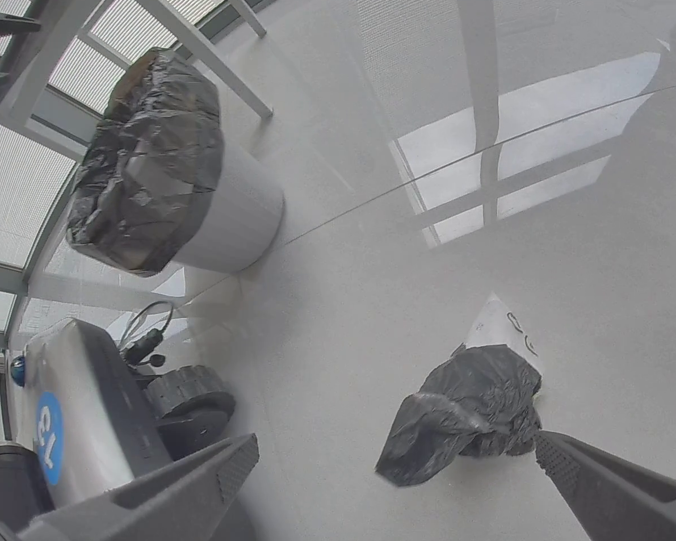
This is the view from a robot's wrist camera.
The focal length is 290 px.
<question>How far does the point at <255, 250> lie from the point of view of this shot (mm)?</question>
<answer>Close to 432mm.</answer>
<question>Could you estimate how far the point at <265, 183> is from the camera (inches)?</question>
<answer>17in or so.</answer>
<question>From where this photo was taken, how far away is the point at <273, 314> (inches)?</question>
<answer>The depth is 17in.</answer>
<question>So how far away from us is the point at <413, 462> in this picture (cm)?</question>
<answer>14cm, roughly.</answer>
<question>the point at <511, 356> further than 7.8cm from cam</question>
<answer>Yes</answer>
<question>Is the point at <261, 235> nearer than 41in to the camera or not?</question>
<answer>Yes</answer>
